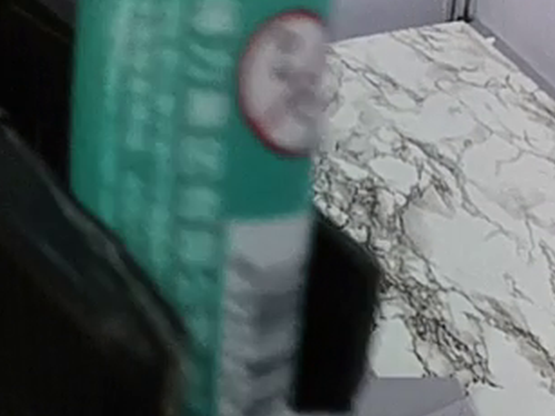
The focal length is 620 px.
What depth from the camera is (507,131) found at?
65.1cm

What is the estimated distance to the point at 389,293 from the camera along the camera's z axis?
0.500m

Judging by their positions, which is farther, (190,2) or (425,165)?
(425,165)

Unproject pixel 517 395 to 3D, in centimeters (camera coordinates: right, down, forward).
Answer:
(17.8, 13.6, 42.4)

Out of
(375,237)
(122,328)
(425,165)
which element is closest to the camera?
(122,328)

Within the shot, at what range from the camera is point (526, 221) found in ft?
1.809

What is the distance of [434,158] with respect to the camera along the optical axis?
2.038ft

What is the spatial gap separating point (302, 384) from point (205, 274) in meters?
0.020

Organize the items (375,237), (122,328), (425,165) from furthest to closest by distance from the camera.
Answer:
(425,165), (375,237), (122,328)

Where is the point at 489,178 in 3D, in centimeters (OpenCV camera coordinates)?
(20.9, -3.2, 59.7)

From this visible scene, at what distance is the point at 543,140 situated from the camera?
63.9 cm

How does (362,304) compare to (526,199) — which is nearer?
(362,304)

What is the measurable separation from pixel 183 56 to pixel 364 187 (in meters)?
0.562

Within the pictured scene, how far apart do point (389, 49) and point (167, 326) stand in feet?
2.588

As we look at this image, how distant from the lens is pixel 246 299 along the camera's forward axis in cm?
4.3

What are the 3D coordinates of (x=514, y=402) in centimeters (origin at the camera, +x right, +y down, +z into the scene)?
(17.4, 14.0, 41.9)

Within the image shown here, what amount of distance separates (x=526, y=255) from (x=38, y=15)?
50.7cm

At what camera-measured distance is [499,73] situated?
2.417 ft

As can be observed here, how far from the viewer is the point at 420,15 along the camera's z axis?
902 mm

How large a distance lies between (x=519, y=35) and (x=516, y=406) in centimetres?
55.2

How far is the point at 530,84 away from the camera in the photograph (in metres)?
0.722
